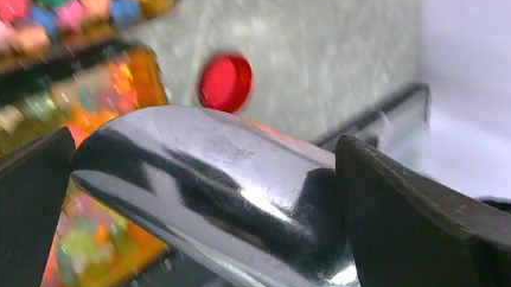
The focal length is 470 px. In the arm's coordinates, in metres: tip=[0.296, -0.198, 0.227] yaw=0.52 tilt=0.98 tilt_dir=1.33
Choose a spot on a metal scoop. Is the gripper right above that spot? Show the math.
Metal scoop: at (242, 196)
Spot straight below the gripper: (202, 141)
Error right in the image: about -0.004 m
Error up in the image: about -0.011 m
Image right, in the arm's axes = (cos(yaw), sin(yaw)) = (cos(0.52), sin(0.52)) = (0.868, 0.497)
Image up, in the arm's axes = (-sin(yaw), cos(yaw)) = (-0.497, 0.868)
Move = error right * image right + error up * image up = -0.004 * (0.868, 0.497) + (-0.011) * (-0.497, 0.868) = (0.002, -0.012) m
Goal = tip + move = (0.296, -0.198) + (0.002, -0.012) = (0.298, -0.210) m
Distance to move = sqrt(0.002^2 + (-0.012)^2) = 0.012 m
Lined up (within 0.02 m)? 0.012 < 0.02, so yes
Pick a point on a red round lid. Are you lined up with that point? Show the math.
Red round lid: at (227, 74)
Spot straight below the gripper: (202, 141)
Error right in the image: about 0.229 m
Error up in the image: about -0.046 m (measured parallel to the ground, though from here the point appears above the landing spot)
Image right, in the arm's axes = (cos(yaw), sin(yaw)) = (cos(0.52), sin(0.52)) = (0.868, 0.497)
Image up, in the arm's axes = (-sin(yaw), cos(yaw)) = (-0.497, 0.868)
Move = error right * image right + error up * image up = 0.229 * (0.868, 0.497) + (-0.046) * (-0.497, 0.868) = (0.222, 0.074) m
Goal = tip + move = (0.296, -0.198) + (0.222, 0.074) = (0.518, -0.124) m
Distance to move = sqrt(0.222^2 + 0.074^2) = 0.234 m
Lined up (within 0.02 m)? 0.234 >= 0.02, so no
